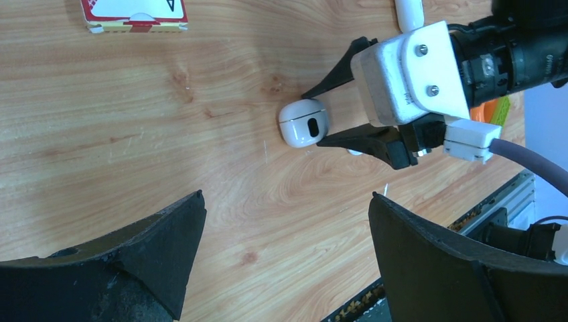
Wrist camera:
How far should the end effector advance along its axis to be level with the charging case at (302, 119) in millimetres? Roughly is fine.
132 mm
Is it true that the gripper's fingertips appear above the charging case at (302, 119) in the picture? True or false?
false
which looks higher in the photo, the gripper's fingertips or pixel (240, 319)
the gripper's fingertips
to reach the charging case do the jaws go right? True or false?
true
